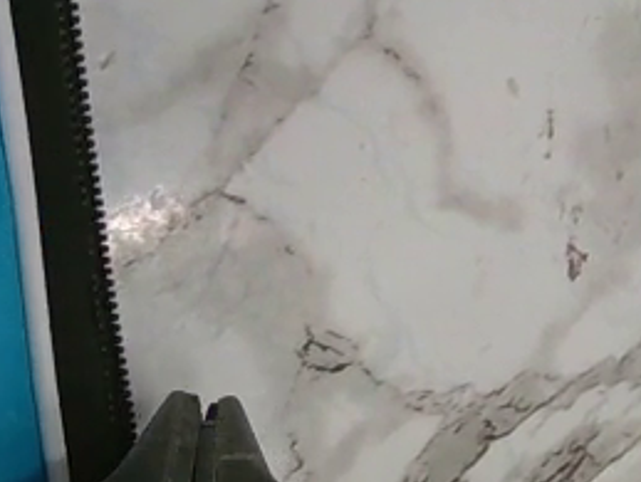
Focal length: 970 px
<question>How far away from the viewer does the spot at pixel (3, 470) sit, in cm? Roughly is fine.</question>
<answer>14</answer>
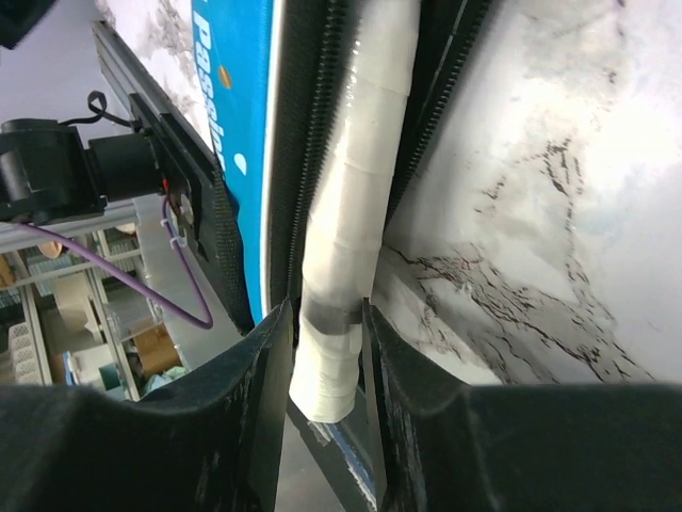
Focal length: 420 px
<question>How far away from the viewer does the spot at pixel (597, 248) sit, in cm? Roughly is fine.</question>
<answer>10</answer>
